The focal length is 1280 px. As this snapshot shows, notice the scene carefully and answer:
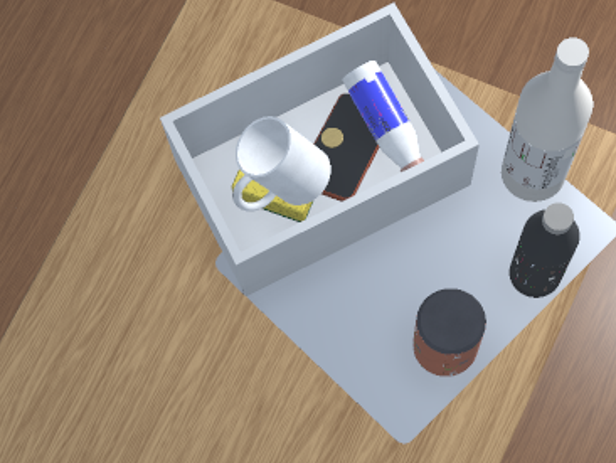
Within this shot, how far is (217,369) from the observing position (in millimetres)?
1495

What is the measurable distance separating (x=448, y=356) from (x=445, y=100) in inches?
11.44

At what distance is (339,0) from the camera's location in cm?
255.4

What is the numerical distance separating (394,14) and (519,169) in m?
0.227

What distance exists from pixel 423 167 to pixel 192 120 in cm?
27.2

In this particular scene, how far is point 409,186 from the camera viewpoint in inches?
57.36

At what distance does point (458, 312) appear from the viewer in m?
1.392

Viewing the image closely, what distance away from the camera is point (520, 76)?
248.2cm

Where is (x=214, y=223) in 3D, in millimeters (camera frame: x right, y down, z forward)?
(-104, -10, 1428)

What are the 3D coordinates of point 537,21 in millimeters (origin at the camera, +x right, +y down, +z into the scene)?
(435, -398, 2519)

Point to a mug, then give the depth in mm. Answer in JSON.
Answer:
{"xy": [290, 175], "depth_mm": 1436}

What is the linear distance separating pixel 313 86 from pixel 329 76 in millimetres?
22

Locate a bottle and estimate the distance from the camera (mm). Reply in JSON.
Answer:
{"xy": [544, 251], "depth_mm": 1376}

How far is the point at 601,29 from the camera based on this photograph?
2507 millimetres

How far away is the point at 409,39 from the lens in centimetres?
149.3

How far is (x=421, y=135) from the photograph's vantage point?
1.580m
